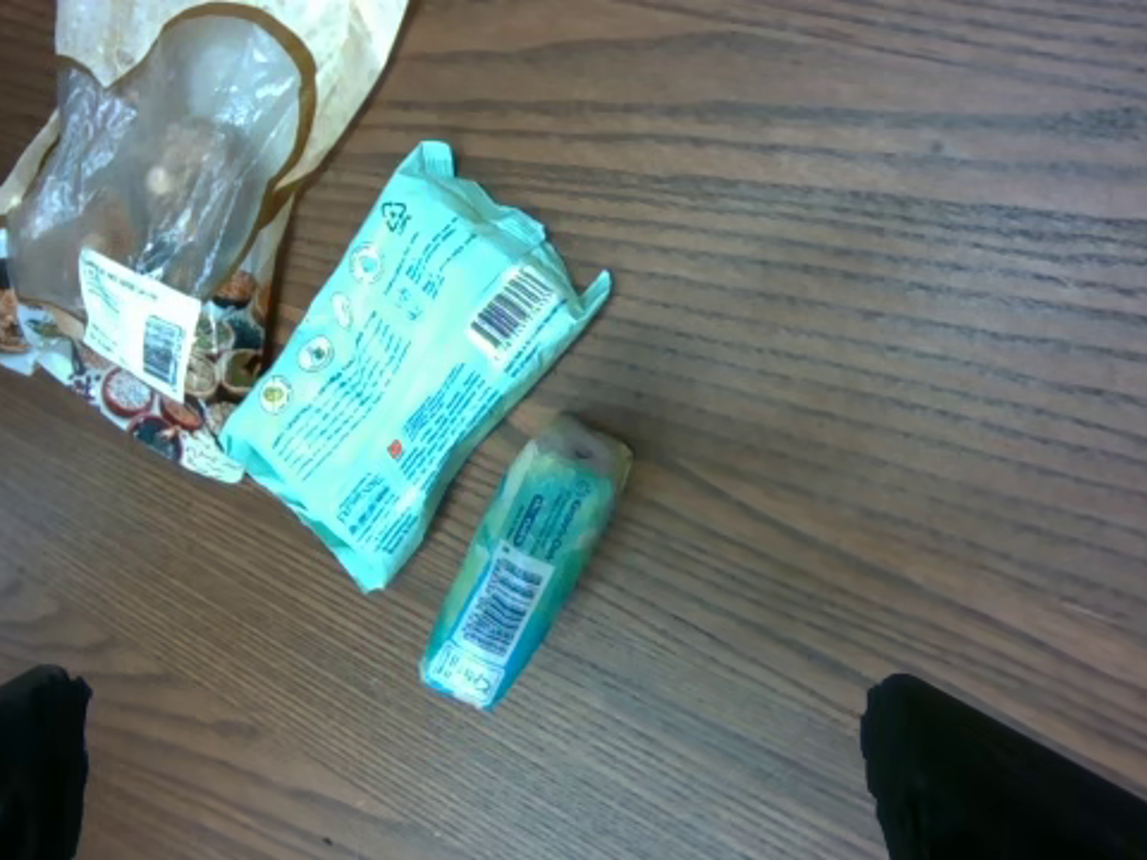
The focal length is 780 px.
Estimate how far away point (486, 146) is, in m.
0.247
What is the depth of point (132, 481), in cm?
32.2
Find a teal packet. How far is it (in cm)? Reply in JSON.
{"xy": [445, 314], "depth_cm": 23.0}
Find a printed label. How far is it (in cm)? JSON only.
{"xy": [144, 314], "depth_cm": 26.2}
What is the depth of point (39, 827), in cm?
8.5
